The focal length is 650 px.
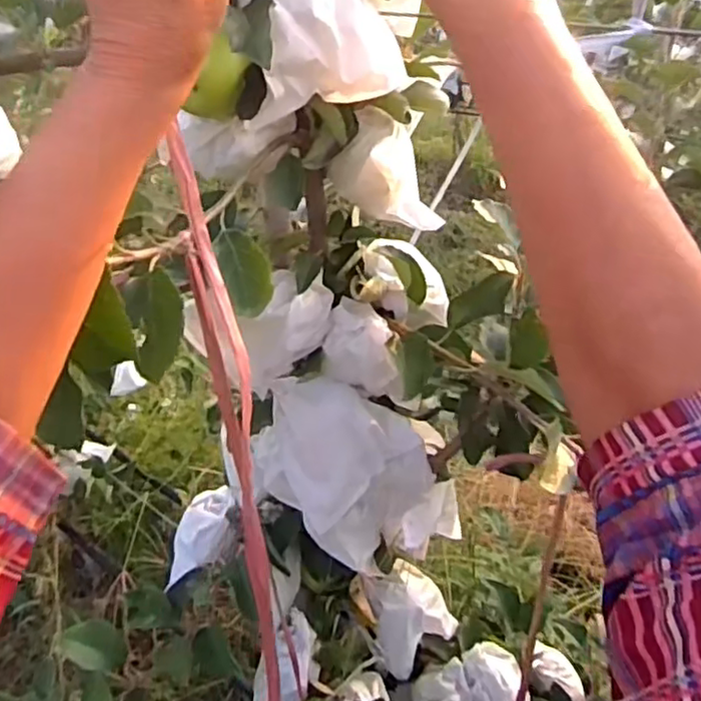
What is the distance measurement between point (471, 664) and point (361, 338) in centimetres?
48.0

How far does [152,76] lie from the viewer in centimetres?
24.6

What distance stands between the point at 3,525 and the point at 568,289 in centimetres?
25.0

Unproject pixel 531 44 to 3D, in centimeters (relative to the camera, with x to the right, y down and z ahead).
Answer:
(6.5, -11.1, 23.0)

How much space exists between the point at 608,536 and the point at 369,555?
17.11 inches

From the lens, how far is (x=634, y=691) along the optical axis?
25.4 centimetres

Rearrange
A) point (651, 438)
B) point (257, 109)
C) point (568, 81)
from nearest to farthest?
point (568, 81)
point (651, 438)
point (257, 109)

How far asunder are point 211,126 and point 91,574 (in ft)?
4.162

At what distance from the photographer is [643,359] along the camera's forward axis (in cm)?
25.3

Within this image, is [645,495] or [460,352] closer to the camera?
[645,495]

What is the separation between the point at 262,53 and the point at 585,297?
9.78 inches

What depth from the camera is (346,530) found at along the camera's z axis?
0.675 metres

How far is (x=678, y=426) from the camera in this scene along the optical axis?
0.826ft

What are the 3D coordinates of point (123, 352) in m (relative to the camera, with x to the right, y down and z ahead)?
(-0.110, 0.000, 0.314)

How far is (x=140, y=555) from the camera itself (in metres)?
1.225

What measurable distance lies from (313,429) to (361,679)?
0.356 m

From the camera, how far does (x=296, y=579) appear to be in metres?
0.816

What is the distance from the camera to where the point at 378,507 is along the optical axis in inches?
26.86

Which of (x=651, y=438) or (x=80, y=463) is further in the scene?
(x=80, y=463)

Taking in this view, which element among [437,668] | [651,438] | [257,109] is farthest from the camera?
[437,668]

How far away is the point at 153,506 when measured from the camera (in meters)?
1.236

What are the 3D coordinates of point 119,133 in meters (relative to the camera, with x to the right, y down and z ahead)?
(-0.091, -0.085, 0.247)

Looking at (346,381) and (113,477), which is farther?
(113,477)
